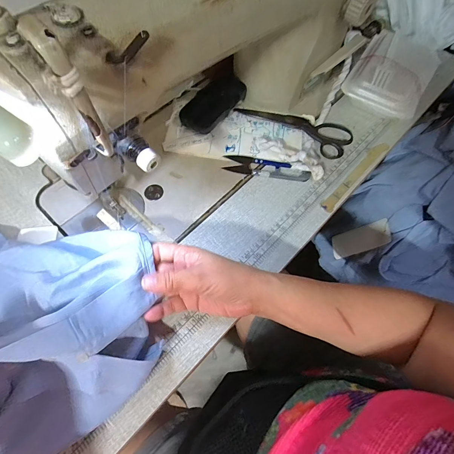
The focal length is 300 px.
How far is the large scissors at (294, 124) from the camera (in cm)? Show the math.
Edges: (238, 108), (338, 158)
Real size across the line of sight ~ 16.7 cm
Size in the image = sqrt((338 - 238)**2 + (158 - 108)**2) = 112 px
Depth = focal length * real size / size in the image = 300 * 16.7 / 112 = 44.7 cm
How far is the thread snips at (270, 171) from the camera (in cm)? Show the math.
Edges: (223, 166), (308, 179)
Real size across the line of sight ~ 11.8 cm
Size in the image = sqrt((308 - 223)**2 + (179 - 166)**2) = 86 px
Depth = focal length * real size / size in the image = 300 * 11.8 / 86 = 41.2 cm
